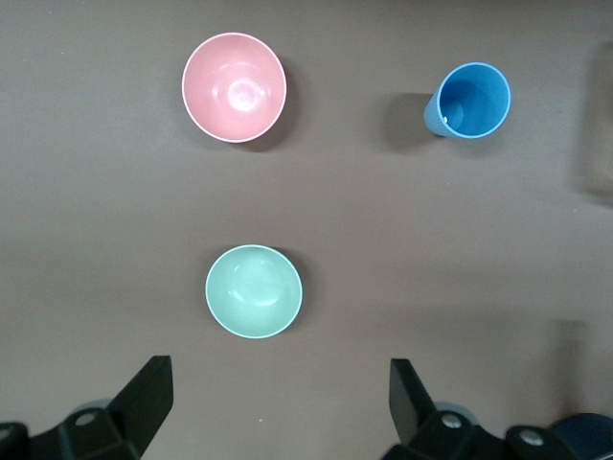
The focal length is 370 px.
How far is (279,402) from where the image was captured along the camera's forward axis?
596mm

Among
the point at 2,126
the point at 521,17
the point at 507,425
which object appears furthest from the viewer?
the point at 507,425

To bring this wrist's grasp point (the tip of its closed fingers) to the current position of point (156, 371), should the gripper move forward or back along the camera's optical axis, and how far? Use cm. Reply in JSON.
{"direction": "back", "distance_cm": 2.9}

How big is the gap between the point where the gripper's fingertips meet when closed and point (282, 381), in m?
0.464

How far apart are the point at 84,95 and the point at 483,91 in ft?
1.797

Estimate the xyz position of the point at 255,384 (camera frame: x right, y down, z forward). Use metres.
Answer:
(-0.086, 0.246, 0.593)

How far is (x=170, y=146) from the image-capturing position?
1.772 feet

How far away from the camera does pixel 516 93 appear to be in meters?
0.511

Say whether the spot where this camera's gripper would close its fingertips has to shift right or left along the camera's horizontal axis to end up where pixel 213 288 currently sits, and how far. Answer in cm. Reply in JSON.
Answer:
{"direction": "left", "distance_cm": 12.6}

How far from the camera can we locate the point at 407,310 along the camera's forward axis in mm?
564

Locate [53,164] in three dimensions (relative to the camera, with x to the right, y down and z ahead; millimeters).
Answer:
(-383, -101, 550)

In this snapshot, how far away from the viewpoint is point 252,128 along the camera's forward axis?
50.8cm

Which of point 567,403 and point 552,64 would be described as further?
point 567,403

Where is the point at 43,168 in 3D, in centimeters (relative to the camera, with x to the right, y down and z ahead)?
(-39.9, -9.5, 55.2)

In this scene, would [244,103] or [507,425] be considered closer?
[244,103]

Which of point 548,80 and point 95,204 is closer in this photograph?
point 548,80

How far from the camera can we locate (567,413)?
579 millimetres

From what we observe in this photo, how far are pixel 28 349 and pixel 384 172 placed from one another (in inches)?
24.90

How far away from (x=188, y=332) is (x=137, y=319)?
83mm

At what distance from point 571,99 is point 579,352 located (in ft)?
1.235

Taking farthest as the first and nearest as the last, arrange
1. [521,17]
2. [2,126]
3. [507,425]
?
[507,425] → [2,126] → [521,17]

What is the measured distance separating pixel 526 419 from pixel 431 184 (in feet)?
1.333

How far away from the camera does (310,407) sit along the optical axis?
59.5 cm

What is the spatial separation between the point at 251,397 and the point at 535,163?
1.833ft

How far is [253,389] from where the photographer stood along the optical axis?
1.950 ft

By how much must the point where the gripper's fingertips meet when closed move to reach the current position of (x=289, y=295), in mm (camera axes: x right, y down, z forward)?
(-18, 36, 388)

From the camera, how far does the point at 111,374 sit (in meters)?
0.599
